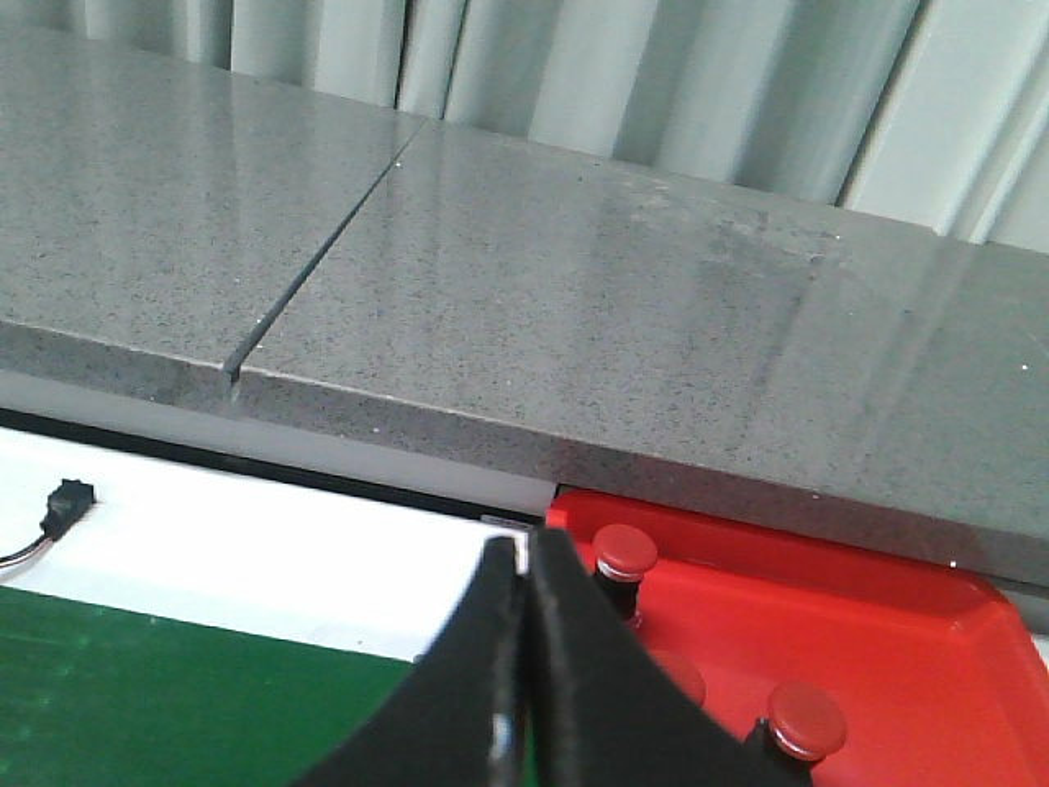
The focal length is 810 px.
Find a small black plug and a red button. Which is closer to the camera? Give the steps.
Small black plug: at (71, 500), depth ≈ 50.8 cm
Red button: at (807, 722), depth ≈ 39.3 cm
Depths: 39.3 < 50.8
Closer to the camera: red button
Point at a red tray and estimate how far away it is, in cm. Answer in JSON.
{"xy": [930, 664], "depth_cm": 54.4}
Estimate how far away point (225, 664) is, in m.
0.37
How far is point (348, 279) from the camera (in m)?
0.64
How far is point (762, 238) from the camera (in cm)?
92.6
